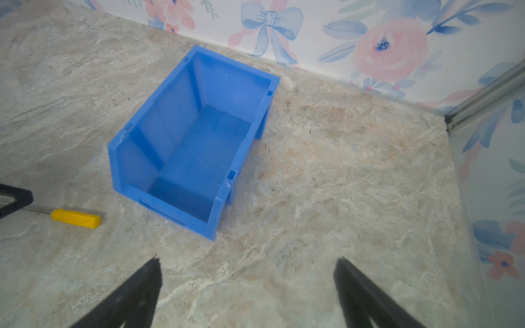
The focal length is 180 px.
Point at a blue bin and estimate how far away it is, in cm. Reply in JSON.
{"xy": [179, 151], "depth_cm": 34.4}
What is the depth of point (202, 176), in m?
0.328
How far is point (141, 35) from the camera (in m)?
0.476
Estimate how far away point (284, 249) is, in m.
0.294
